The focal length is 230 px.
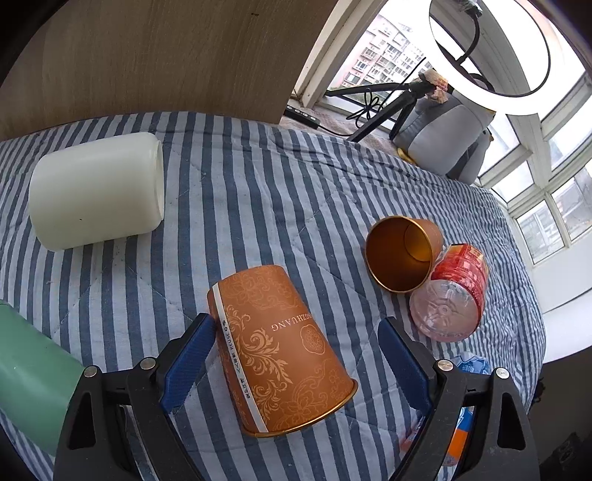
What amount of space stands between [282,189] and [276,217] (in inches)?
1.42

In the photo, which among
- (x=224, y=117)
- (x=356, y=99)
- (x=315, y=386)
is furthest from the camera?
(x=356, y=99)

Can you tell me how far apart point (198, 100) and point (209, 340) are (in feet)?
0.916

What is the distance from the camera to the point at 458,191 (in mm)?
440

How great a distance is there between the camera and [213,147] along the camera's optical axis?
206mm

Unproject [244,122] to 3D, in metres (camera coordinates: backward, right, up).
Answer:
(-0.240, -0.064, 0.159)

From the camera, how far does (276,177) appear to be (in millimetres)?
225

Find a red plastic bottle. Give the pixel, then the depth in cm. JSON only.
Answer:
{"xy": [453, 300], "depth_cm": 17.4}

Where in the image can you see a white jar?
(98, 188)

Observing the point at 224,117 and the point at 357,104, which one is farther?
the point at 357,104

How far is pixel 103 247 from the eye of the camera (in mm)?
127

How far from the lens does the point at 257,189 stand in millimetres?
206

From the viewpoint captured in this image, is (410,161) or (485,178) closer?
(410,161)

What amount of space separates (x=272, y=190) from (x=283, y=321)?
0.141 m

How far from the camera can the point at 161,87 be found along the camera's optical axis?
0.187 meters

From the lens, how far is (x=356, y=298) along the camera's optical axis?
0.202 m

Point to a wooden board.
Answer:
(166, 55)

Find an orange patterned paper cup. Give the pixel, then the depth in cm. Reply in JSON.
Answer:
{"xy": [281, 348], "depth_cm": 9.8}

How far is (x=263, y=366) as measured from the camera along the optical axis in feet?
0.308

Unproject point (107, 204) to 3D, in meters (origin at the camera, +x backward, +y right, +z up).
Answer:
(-0.096, -0.110, 0.028)

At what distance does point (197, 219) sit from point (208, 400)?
136 millimetres

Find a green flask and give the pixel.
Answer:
(29, 385)
